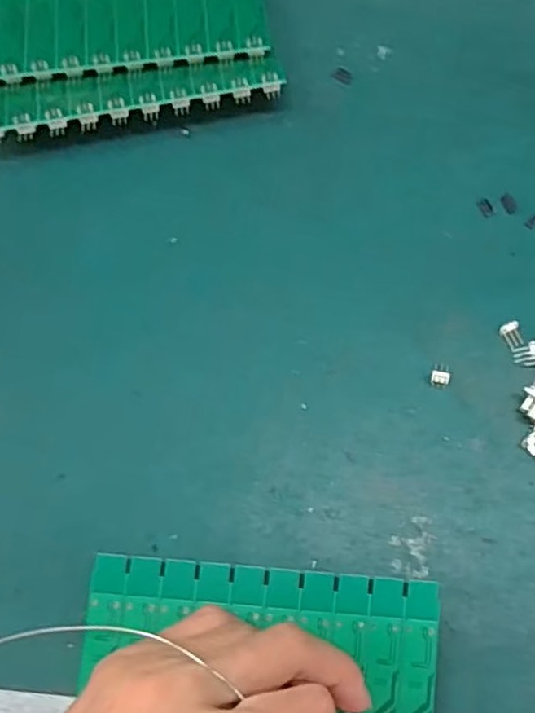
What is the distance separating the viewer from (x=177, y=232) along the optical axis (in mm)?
315

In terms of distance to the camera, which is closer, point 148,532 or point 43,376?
point 148,532

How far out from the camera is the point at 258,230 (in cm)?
31.0

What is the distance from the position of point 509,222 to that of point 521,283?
31 millimetres

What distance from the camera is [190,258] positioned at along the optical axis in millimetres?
310

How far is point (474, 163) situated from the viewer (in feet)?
1.02

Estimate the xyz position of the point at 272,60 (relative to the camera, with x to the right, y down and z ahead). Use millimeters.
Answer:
(4, -132, 324)

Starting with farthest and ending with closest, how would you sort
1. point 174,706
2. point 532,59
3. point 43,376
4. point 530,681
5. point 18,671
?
point 532,59
point 43,376
point 18,671
point 530,681
point 174,706

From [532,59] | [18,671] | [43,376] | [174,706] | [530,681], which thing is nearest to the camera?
[174,706]

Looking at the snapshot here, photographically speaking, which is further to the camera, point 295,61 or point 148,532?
point 295,61

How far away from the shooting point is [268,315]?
29.6cm

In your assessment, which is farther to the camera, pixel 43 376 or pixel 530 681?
pixel 43 376

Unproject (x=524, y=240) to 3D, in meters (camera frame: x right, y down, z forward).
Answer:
(0.120, -0.052, 0.296)

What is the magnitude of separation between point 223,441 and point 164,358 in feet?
0.16

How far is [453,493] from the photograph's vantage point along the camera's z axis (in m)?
0.26

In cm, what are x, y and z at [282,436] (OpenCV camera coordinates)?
(0.7, 3.6, 27.1)

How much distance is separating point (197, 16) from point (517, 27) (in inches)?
6.19

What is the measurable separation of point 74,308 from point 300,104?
0.479ft

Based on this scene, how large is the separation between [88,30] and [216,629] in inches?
11.06

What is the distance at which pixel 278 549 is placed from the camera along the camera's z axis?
0.829ft

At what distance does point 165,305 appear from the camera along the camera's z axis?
0.30 m

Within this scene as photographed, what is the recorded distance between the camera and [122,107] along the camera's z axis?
1.039 ft

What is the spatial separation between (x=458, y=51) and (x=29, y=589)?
322 mm
